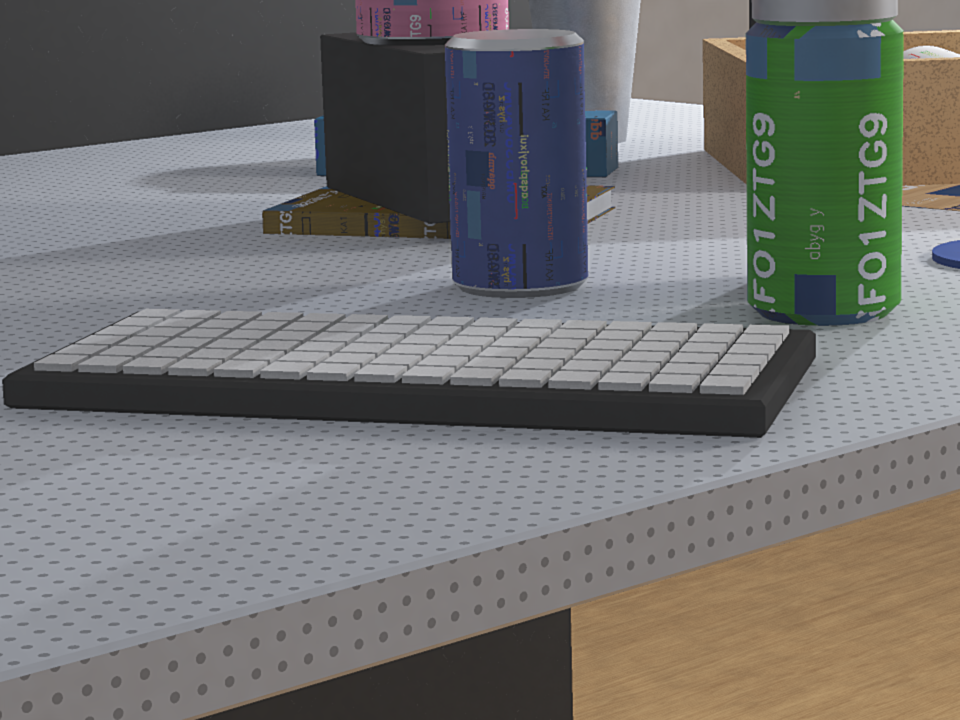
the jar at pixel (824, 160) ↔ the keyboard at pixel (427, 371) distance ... 0.228 m
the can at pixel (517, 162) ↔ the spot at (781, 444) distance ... 0.307 m
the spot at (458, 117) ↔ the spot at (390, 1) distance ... 0.197 m
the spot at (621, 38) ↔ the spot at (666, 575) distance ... 0.918 m
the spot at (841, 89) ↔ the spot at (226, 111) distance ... 0.886 m
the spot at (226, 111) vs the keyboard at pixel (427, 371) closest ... the keyboard at pixel (427, 371)
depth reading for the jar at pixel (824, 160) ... 1.045 m
